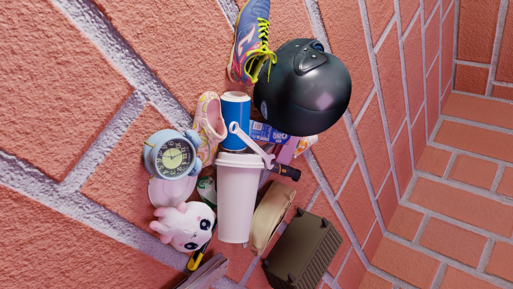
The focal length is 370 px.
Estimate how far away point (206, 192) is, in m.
0.976
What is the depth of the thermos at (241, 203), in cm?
95.5
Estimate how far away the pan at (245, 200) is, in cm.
112.9
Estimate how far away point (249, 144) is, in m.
1.000
